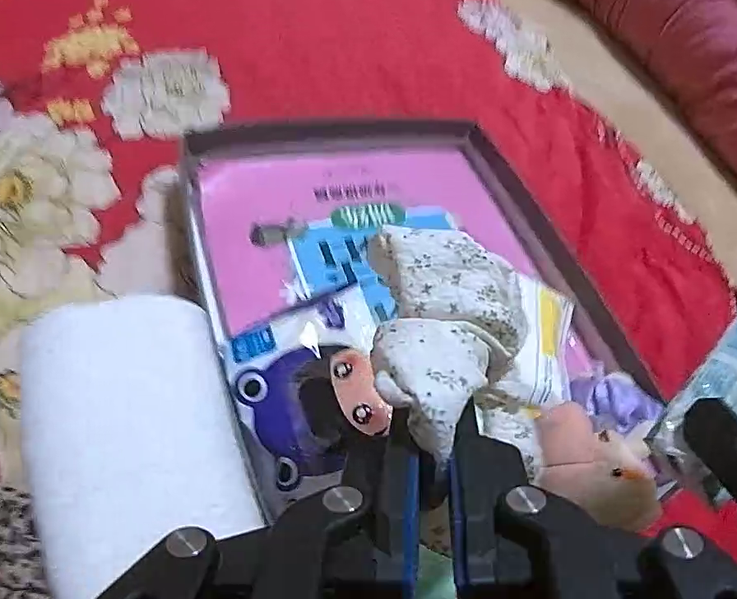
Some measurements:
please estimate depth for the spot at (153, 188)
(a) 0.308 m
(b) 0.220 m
(a)

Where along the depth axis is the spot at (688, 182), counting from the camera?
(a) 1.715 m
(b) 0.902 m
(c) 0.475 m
(c)

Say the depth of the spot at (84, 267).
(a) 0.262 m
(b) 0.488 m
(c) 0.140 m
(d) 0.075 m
(a)

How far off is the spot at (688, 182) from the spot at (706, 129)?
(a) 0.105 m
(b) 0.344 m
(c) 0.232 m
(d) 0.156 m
(d)

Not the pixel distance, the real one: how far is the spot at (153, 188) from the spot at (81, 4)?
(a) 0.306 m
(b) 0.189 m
(a)

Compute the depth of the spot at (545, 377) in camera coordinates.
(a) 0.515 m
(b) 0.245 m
(b)

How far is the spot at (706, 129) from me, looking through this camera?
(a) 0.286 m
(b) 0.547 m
(b)

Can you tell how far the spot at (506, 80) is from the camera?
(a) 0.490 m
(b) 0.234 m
(a)

